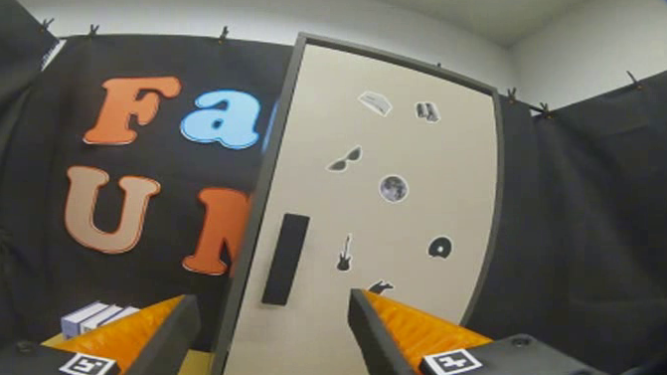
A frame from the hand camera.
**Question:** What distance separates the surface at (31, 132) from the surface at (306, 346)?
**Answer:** It comes to 122.9 cm.

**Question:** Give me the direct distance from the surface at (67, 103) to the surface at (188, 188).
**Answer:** The distance is about 64.8 cm.

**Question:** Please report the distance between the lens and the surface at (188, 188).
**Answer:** 92.0 cm or so.

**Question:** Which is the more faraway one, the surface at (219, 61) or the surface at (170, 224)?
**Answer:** The surface at (219, 61), I'd say.

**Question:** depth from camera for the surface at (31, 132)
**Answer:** About 79.7 cm from the camera.

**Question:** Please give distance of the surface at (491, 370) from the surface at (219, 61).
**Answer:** They're about 121.8 cm apart.

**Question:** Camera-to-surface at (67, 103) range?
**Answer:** I'd estimate 87.3 cm.

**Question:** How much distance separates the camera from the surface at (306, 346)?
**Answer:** The camera is 50.2 cm from the surface at (306, 346).

